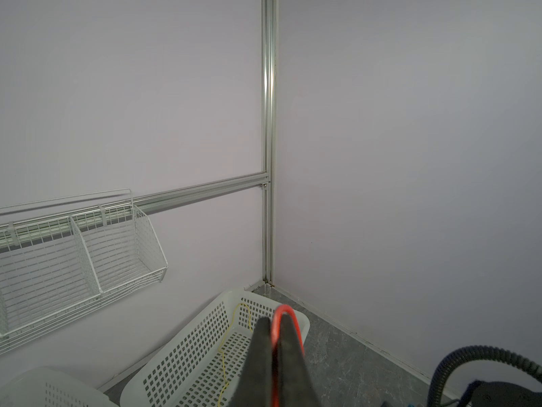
What's the distance from my viewpoint to point (x=411, y=88)? The z-distance from the camera to point (x=411, y=88) is 50.6 cm.
What's the distance from my viewpoint to point (x=80, y=136)? The z-distance from the camera to point (x=80, y=136) is 42.5 cm.
What's the distance from my viewpoint to point (x=387, y=43)? The z-distance from the camera to point (x=387, y=43) is 51.8 cm.
What's the distance from my viewpoint to point (x=315, y=253)? The z-distance from the camera to point (x=315, y=253) is 77.5 cm.
What's the distance from my viewpoint to point (x=45, y=175)? The z-distance from the camera to point (x=45, y=175) is 40.1 cm.
What's the distance from my viewpoint to point (x=105, y=165)? The z-distance from the camera to point (x=105, y=165) is 46.4 cm.
Report the depth value at point (x=105, y=378). Point (x=105, y=378) is at a depth of 55.8 cm.
